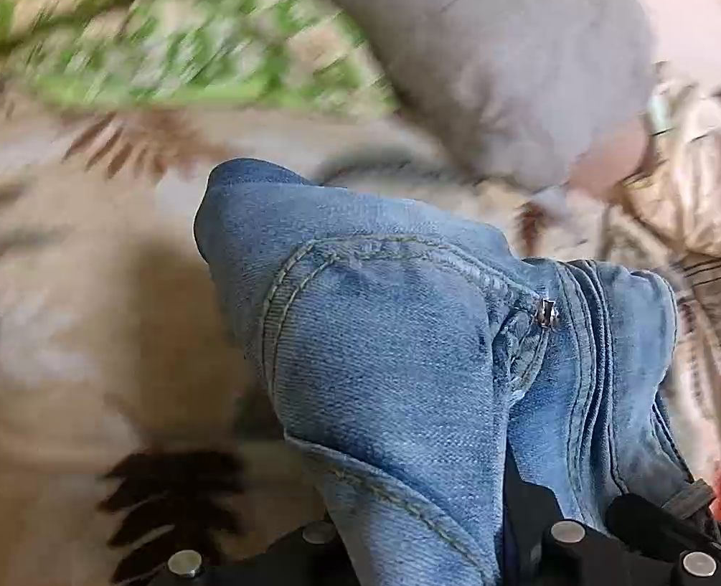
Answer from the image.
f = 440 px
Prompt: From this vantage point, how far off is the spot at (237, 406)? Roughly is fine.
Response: I'd say 19 cm.

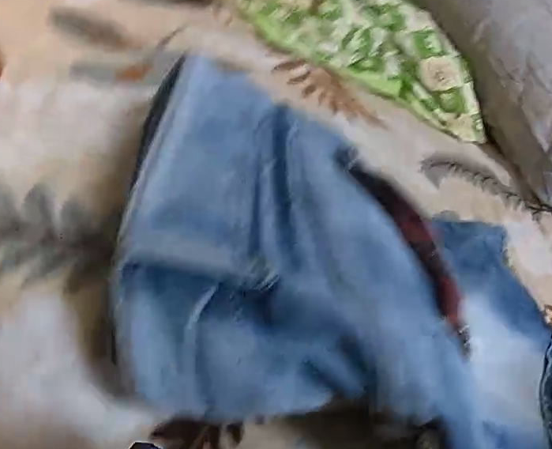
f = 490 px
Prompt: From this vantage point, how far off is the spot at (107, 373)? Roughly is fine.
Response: I'd say 17 cm.

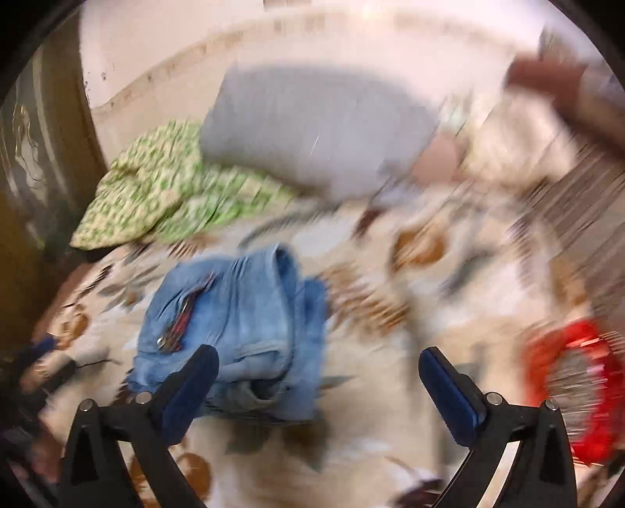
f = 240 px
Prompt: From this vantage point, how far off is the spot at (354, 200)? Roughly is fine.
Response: I'd say 47 cm.

